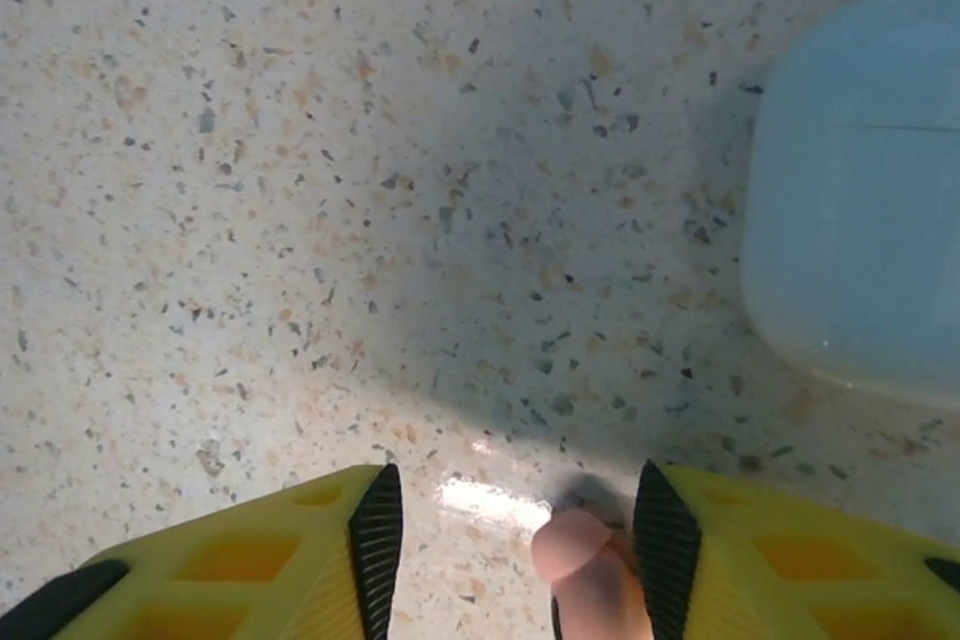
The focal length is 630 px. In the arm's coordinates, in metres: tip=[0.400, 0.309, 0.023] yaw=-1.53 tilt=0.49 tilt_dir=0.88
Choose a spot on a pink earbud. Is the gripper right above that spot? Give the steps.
Pink earbud: pixel (581, 578)
Spot straight below the gripper: (545, 463)
Gap right in the image ≈ 0.008 m
Gap up in the image ≈ -0.014 m
Image right, in the arm's axes = (cos(yaw), sin(yaw)) = (cos(-1.53), sin(-1.53)) = (0.041, -0.999)
Image up, in the arm's axes = (-sin(yaw), cos(yaw)) = (0.999, 0.041)
Move = gap right × image right + gap up × image up = 0.008 × (0.041, -0.999) + (-0.014) × (0.999, 0.041) = (-0.014, -0.009) m
Goal = tip + move = (0.400, 0.309) + (-0.014, -0.009) = (0.386, 0.300) m
Distance to move = √((-0.014)² + (-0.009)²) = 0.017 m
Lined up (within 0.02 m)? 0.017 < 0.02, so yes
